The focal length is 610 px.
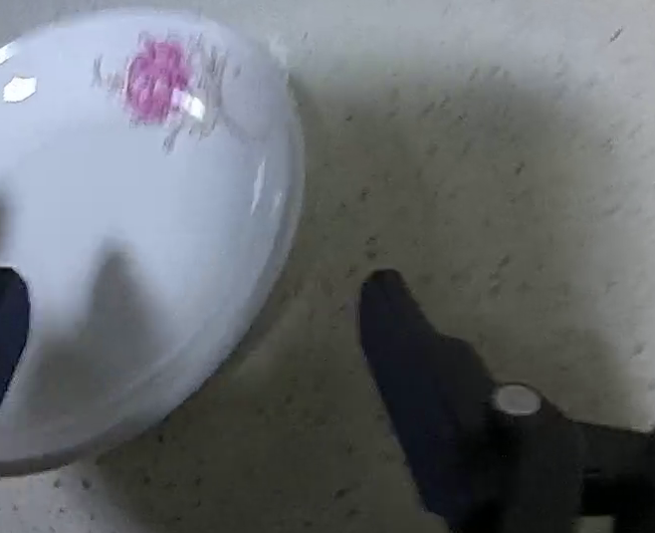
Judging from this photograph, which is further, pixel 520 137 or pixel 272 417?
pixel 520 137

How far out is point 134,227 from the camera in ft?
0.495

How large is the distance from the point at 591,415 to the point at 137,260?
0.112 meters

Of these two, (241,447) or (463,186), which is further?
(463,186)

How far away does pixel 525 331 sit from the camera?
127 mm

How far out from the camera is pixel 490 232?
14.0 centimetres

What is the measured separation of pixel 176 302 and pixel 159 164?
0.141ft

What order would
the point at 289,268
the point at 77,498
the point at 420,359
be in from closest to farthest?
the point at 420,359 → the point at 77,498 → the point at 289,268

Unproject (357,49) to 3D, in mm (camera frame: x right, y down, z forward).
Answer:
(11, -65, 176)

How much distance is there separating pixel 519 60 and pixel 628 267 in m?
0.070

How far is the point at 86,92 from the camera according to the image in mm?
170

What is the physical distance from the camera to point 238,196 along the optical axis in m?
0.146

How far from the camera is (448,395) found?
87mm

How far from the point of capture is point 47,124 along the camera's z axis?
170 millimetres

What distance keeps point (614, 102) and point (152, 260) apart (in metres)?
0.131

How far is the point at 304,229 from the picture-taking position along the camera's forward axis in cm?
14.8

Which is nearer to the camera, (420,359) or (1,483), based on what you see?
(420,359)

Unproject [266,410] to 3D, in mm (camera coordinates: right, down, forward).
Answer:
(-12, 31, 127)

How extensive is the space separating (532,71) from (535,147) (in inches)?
1.10

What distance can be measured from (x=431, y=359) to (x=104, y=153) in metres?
0.116

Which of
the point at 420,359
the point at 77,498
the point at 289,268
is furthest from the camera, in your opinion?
the point at 289,268

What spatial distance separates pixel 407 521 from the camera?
0.112 m

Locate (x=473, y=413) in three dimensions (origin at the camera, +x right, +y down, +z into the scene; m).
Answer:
(0.021, 0.021, 0.084)
